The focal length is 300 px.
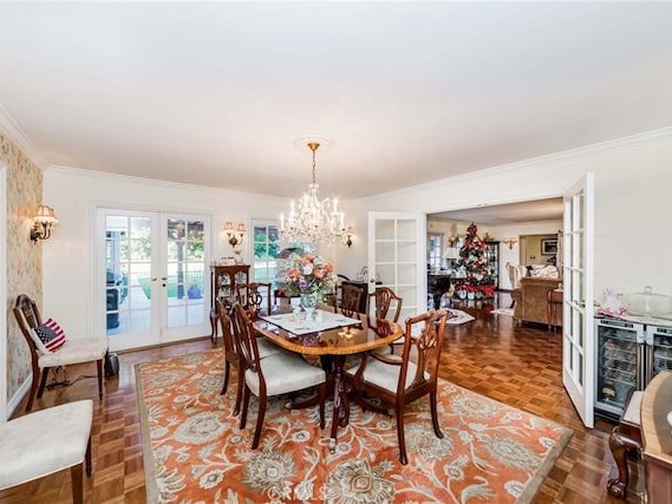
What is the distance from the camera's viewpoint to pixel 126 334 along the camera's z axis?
4.13 m

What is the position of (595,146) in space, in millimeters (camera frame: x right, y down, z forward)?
(2471, -1003, 2970)

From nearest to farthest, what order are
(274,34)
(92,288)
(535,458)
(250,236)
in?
(274,34) < (535,458) < (92,288) < (250,236)

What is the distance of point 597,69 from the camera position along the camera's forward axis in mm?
1763

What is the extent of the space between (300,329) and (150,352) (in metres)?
2.77

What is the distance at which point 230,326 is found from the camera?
8.10 ft

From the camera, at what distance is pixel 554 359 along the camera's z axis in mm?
3839

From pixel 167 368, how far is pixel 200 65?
3.18m

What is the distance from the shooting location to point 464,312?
683cm

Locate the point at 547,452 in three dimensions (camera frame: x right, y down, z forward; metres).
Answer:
(1.41, 1.34, 2.07)

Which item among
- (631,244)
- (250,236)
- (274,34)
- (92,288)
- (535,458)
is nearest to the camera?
(274,34)

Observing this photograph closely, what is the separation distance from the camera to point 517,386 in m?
3.07

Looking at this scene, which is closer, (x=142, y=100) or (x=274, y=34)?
(x=274, y=34)

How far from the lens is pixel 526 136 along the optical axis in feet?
9.05

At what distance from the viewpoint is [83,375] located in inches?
127

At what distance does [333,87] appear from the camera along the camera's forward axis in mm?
1894

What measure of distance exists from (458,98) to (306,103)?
1.03 m

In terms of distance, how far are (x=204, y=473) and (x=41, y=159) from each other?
3.66 m

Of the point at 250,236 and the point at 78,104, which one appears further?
the point at 250,236

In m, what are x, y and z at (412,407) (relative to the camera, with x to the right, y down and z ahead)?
(0.66, 1.35, 2.65)

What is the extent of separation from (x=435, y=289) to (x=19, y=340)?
22.6 feet

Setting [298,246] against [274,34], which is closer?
[274,34]

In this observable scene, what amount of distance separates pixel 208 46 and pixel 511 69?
164 centimetres
